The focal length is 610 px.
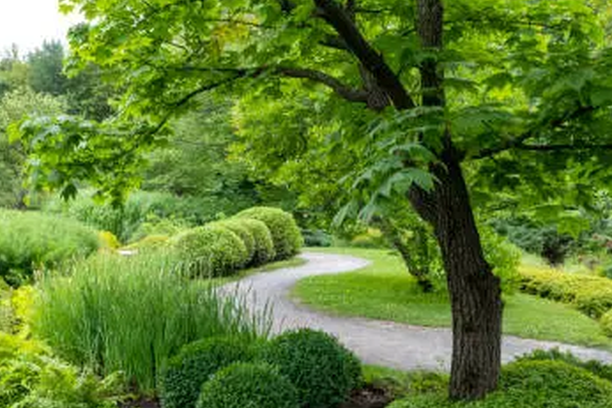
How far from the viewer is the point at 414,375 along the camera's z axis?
5.09m

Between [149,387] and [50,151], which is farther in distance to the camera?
[149,387]

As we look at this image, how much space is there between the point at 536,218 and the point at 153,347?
3.18 meters

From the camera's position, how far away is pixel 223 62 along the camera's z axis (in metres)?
3.77

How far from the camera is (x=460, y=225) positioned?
3.80m

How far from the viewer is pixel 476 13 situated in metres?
3.95

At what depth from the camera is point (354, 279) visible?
10.7m

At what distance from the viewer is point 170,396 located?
422 cm

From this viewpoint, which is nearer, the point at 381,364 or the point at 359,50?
the point at 359,50

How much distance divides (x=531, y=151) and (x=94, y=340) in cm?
384

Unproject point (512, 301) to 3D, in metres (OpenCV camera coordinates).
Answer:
(2.88, 1.40, 9.21)

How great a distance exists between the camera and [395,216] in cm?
769

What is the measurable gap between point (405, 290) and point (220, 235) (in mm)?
3518

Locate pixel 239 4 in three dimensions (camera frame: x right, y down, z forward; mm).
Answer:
(-370, -1083, 3395)

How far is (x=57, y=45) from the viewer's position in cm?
3664

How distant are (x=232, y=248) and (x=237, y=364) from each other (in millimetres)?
7339

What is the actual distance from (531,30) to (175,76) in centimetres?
205

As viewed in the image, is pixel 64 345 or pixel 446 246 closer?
pixel 446 246

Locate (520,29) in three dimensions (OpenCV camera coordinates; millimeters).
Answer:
(1228, -1013, 3889)

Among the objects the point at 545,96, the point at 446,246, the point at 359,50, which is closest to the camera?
the point at 545,96

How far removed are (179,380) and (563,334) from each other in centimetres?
499

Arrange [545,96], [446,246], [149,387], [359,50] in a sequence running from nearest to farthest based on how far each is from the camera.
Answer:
[545,96], [359,50], [446,246], [149,387]

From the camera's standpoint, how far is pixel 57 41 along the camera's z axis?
37.5 m
